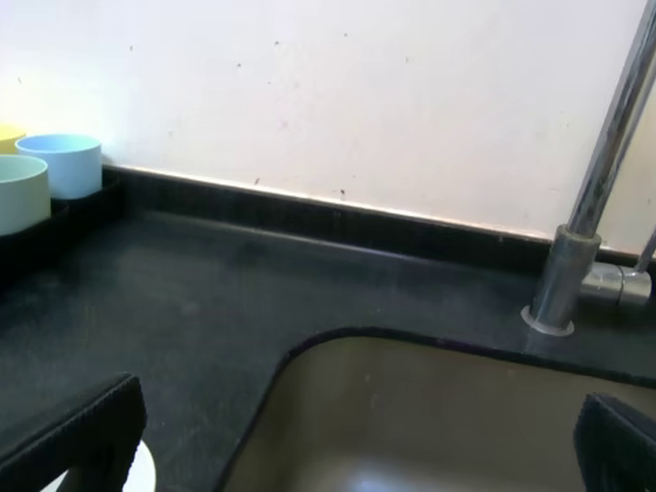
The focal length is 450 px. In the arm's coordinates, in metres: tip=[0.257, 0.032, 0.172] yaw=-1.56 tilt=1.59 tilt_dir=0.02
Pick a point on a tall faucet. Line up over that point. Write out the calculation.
Tall faucet: pixel (603, 178)
Where the gripper would land: below the picture
Error right in the picture: about 0.190 m
Error up in the picture: about 0.277 m
Picture right, in the arm's axes = (cos(yaw), sin(yaw)) = (cos(-1.56), sin(-1.56)) = (0.011, -1.000)
Picture up, in the arm's axes = (-sin(yaw), cos(yaw)) = (1.000, 0.011)
Move = error right * picture right + error up * picture up = 0.190 * (0.011, -1.000) + 0.277 * (1.000, 0.011) = (0.279, -0.187) m
New position = tip + move = (0.257, 0.032) + (0.279, -0.187) = (0.536, -0.155) m
Length of the move = sqrt(0.279^2 + (-0.187)^2) = 0.336 m
Already lined up (within 0.02 m)? 0.336 >= 0.02, so no
